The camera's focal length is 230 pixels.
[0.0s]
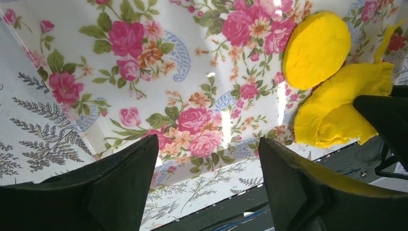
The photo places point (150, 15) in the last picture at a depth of 15.0 centimetres.
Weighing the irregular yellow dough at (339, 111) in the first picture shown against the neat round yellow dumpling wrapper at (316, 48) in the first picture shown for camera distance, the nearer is the neat round yellow dumpling wrapper.
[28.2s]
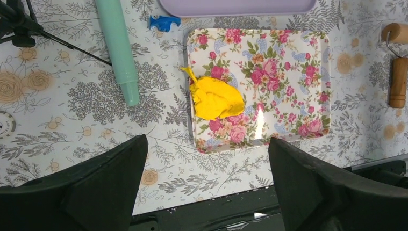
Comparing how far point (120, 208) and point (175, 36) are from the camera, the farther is point (175, 36).
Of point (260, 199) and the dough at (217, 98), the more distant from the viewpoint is point (260, 199).
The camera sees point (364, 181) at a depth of 7.7 centimetres.
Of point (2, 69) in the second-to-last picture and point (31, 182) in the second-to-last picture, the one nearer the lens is point (2, 69) in the second-to-last picture.
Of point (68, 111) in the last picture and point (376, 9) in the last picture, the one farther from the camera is point (376, 9) in the last picture.
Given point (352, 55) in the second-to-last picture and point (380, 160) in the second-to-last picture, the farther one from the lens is point (380, 160) in the second-to-last picture.
